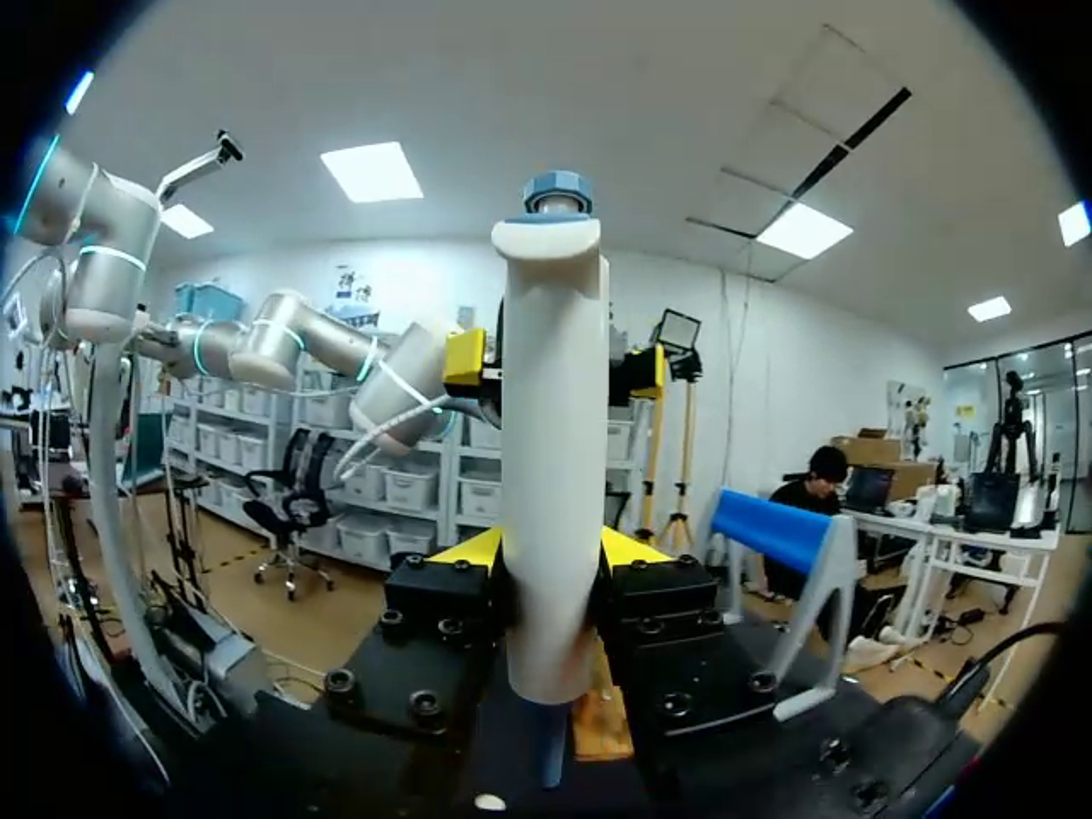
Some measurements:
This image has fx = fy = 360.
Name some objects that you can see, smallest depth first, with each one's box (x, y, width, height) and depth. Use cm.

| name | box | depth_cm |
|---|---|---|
| black office chair | [242, 428, 92, 173] | 163.5 |
| white storage bin | [336, 514, 53, 54] | 191.2 |
| white storage bin | [384, 462, 55, 50] | 195.4 |
| white storage bin | [235, 433, 31, 38] | 196.7 |
| white storage bin | [304, 394, 47, 34] | 198.5 |
| white storage bin | [345, 456, 47, 46] | 198.6 |
| white storage bin | [242, 386, 29, 30] | 200.9 |
| white storage bin | [387, 520, 50, 35] | 201.8 |
| white storage bin | [459, 471, 43, 49] | 202.5 |
| white storage bin | [469, 420, 33, 29] | 207.7 |
| white storage bin | [607, 420, 24, 41] | 209.1 |

